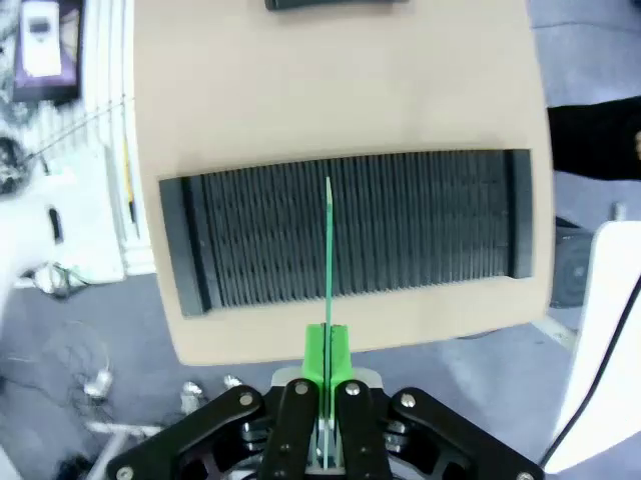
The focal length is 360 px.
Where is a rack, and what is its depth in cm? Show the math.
Pixel: (430, 230)
Endpoints: (343, 157), (359, 294)
Apparent size = sqrt((359 - 343)**2 + (294 - 157)**2) = 138 px
Actual size ~ 17.9 cm
Distance = focal length * actual size / apparent size = 360 * 17.9 / 138 = 46.7 cm
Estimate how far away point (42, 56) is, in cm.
43.3
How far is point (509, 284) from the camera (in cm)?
49.7
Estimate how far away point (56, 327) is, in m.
1.429
